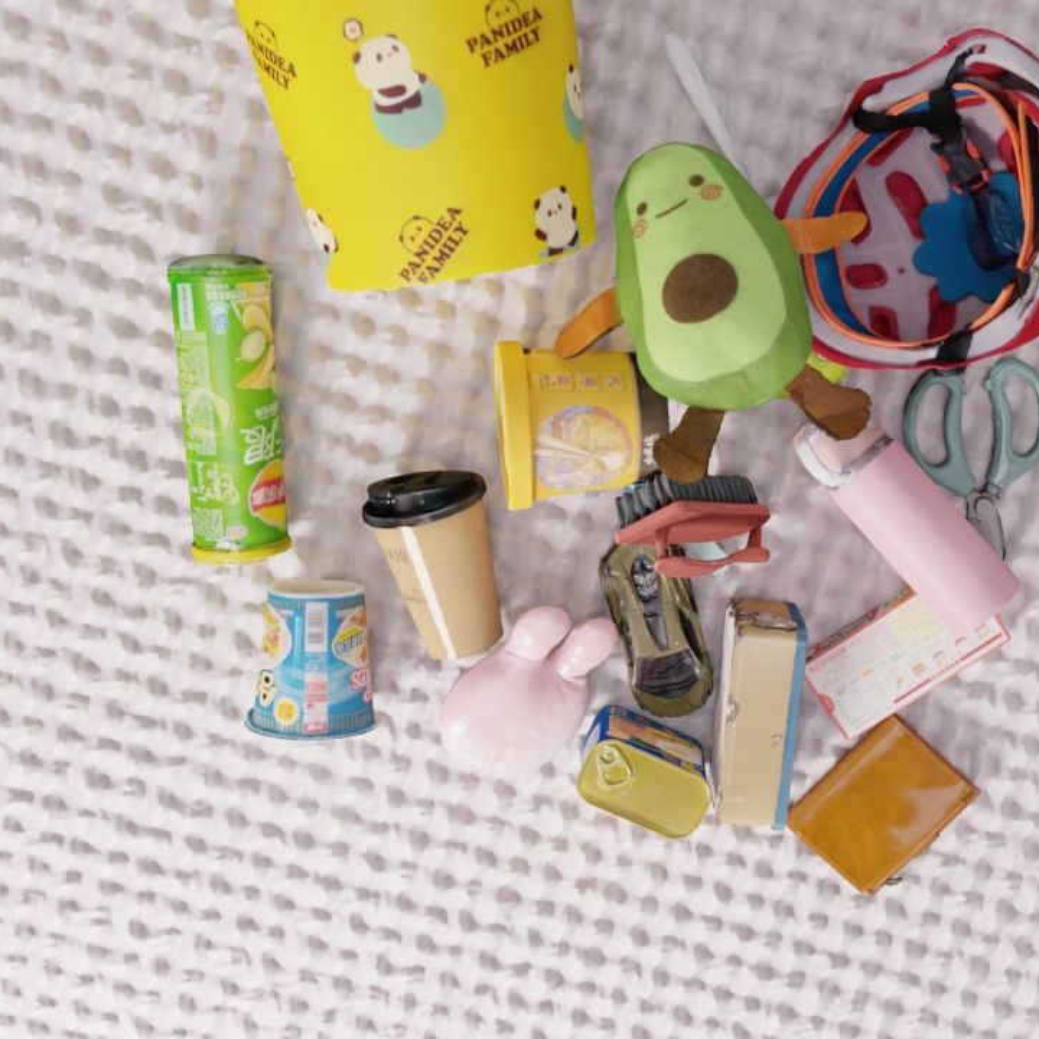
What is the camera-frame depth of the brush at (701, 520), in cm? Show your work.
Edge pixels: (619, 516), (769, 516)
Actual size across the line of sight: about 11.0 cm
Size in pixels = 769 - 619 = 150 px
Focal length: about 1320 px
Depth = focal length * actual size / size in pixels = 1320 * 11.0 / 150 = 96.8 cm
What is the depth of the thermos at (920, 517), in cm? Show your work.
Edge pixels: (809, 424), (985, 624)
Actual size across the line of sight: about 19.9 cm
Size in pixels = sqrt((985 - 809)^2 + (624 - 424)^2) = 266 px
Depth = focal length * actual size / size in pixels = 1320 * 19.9 / 266 = 98.8 cm
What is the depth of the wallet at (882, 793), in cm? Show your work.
Edge pixels: (822, 859), (935, 747)
Actual size across the line of sight: about 13.0 cm
Size in pixels = sqrt((935 - 822)^2 + (859 - 747)^2) = 159 px
Depth = focal length * actual size / size in pixels = 1320 * 13.0 / 159 = 107.9 cm
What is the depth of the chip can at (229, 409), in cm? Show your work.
Edge pixels: (217, 254), (240, 563)
Actual size across the line of sight: about 22.6 cm
Size in pixels = sqrt((240 - 217)^2 + (563 - 254)^2) = 310 px
Depth = focal length * actual size / size in pixels = 1320 * 22.6 / 310 = 96.2 cm
